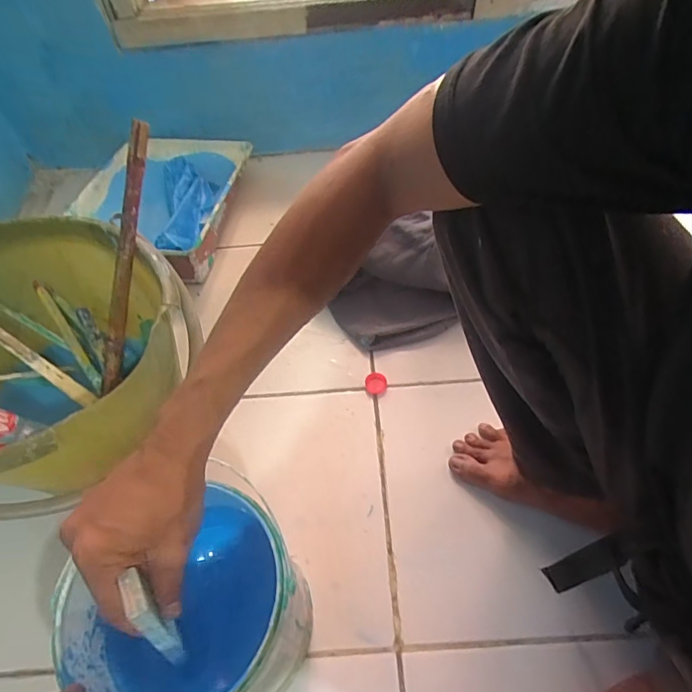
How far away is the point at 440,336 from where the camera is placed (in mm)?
708

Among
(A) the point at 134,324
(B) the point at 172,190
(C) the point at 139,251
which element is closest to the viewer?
(C) the point at 139,251

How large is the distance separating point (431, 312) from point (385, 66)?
1.898ft

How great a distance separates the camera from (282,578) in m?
0.376

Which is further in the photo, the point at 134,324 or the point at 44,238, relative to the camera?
the point at 134,324

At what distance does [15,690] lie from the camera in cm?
49.7

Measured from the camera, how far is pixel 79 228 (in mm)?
549

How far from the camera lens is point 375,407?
0.653 metres

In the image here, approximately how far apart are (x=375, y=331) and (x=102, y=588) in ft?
1.544

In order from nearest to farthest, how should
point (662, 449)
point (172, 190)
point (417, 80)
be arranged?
1. point (662, 449)
2. point (172, 190)
3. point (417, 80)

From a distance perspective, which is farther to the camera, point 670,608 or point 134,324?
point 134,324

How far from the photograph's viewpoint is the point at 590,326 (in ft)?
1.057

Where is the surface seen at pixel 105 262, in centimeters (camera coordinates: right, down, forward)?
(-29.5, -10.3, 59.4)

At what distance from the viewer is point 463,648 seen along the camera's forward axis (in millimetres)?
492

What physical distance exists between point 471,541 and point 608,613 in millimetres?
146

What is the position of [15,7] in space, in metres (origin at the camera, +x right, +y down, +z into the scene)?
(-0.521, -0.534, 0.762)

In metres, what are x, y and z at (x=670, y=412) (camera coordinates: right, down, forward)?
(0.193, 0.039, 0.287)

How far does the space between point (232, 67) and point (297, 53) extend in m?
0.129

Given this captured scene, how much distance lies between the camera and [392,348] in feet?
2.311

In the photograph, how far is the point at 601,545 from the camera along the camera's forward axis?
0.387 metres

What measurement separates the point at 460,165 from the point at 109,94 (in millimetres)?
915

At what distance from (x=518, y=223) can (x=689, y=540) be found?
8.30 inches

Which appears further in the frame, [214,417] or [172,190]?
[172,190]
